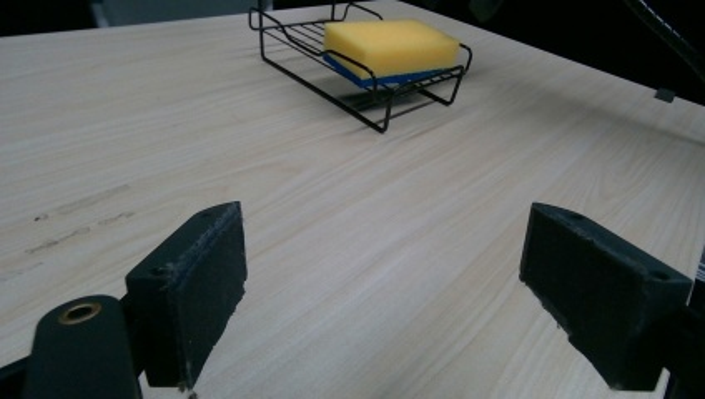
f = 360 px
Point to the sponge, then give the depth in cm. Don't guess: give missing if it isn't shown. (391, 45), 30.8 centimetres
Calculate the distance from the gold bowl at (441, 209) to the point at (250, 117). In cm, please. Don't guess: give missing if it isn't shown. missing
What's the depth to the point at (190, 97) in cm? Roughly 33.4 centimetres.
Between the point at (326, 266) and the point at (173, 211), what's the distance in cm? Roughly 10.3 centimetres.
